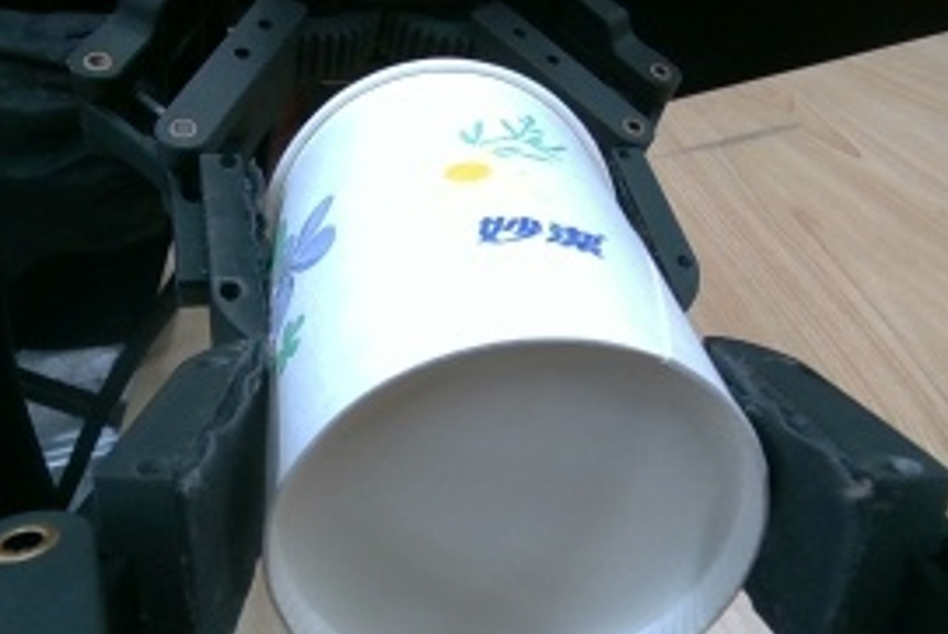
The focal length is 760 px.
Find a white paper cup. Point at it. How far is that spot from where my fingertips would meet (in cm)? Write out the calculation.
Where the fingertips would meet: at (481, 397), depth ≈ 11.2 cm
White paper cup: at (512, 534), depth ≈ 7.9 cm
Ahead = object depth − fingertip depth = 7.9 − 11.2 = -3.3 cm
Right of the fingertips ≈ 0.1 cm
Down from the fingertips ≈ 1.2 cm
Distance = √(ahead² + right² + down²) = √((-3.3)² + 0.1² + 1.2²) = 3.5 cm
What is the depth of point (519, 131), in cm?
9.9
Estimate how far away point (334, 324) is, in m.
0.080
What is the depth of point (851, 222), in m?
0.367
